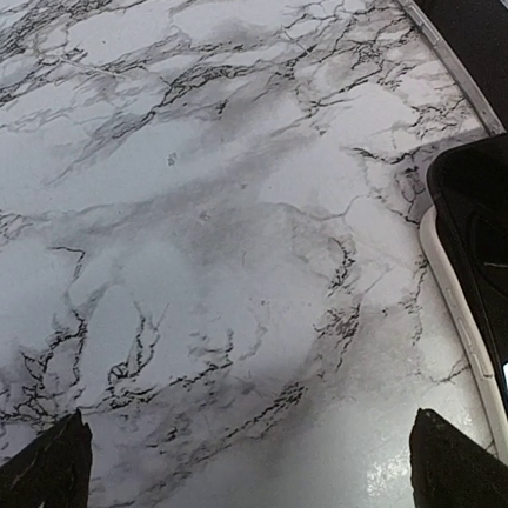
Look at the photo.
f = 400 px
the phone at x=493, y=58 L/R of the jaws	Right.
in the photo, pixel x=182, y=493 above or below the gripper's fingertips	Below.
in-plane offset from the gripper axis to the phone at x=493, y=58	Right: 0.128 meters, then up: 0.101 meters.
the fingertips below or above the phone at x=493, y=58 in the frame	Below.
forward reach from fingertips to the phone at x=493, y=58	0.127 meters.
